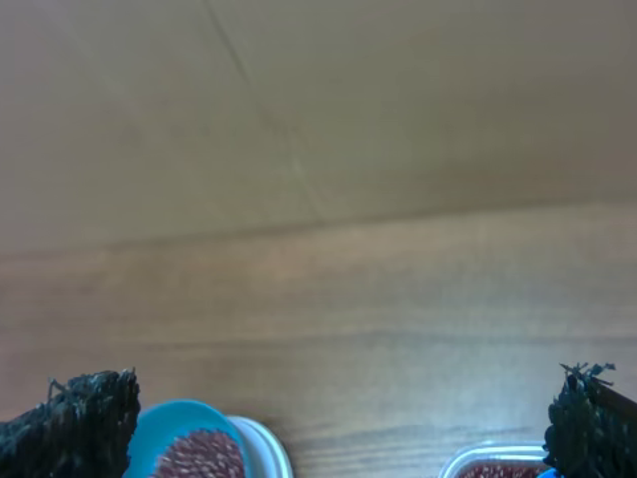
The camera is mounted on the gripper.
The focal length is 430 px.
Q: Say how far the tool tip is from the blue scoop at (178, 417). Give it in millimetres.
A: 388
